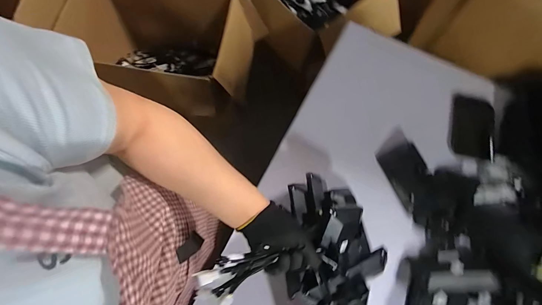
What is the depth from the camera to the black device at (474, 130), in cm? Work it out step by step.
Edges: (471, 96), (471, 157)
Real span across the view ≈ 14.6 cm
Span in pixels = 157 - 96 = 61 px
Focal length ≈ 290 px
Depth = focal length * real span / span in pixels = 290 * 14.6 / 61 = 69.4 cm
